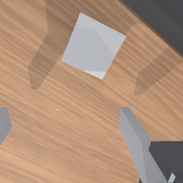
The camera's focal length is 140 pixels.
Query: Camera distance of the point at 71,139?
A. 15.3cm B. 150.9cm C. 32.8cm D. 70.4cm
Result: A
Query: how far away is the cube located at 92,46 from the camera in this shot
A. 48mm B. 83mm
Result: B
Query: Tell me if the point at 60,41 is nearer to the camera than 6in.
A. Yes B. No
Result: A
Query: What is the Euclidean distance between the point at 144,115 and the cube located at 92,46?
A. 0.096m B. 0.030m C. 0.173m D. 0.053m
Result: A
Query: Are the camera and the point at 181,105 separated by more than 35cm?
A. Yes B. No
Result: B
